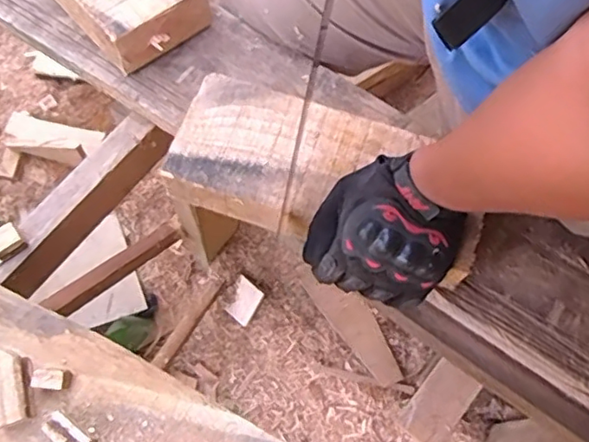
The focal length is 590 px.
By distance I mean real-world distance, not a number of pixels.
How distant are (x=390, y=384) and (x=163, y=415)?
29.57 inches

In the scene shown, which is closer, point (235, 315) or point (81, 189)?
point (81, 189)

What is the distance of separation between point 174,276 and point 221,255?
139mm

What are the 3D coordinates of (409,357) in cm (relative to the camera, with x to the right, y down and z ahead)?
(23.4, 27.9, 122.1)

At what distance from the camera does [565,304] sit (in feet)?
1.888

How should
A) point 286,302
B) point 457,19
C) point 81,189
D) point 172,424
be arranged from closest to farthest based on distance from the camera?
point 457,19 → point 172,424 → point 81,189 → point 286,302

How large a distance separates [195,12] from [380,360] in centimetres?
82.3

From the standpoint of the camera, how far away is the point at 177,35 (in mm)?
638

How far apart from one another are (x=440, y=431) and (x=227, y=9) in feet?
2.708

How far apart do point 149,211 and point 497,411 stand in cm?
81.7

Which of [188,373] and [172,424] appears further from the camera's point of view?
[188,373]

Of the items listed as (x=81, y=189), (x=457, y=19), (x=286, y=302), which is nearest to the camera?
(x=457, y=19)

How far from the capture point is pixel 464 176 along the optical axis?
1.269 ft

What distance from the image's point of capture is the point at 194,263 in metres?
1.283

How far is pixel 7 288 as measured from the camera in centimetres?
59.5

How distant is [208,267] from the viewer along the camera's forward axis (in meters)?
1.218

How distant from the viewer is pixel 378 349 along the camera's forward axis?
122.7 cm

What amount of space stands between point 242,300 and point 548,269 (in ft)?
2.432

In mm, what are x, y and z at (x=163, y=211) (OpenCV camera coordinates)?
(-287, -20, 1282)

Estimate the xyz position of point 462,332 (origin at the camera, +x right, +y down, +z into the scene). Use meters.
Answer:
(0.183, 0.121, 0.654)

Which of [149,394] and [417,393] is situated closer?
[149,394]

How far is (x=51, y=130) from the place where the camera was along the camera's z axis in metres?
1.289

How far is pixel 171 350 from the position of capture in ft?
3.836
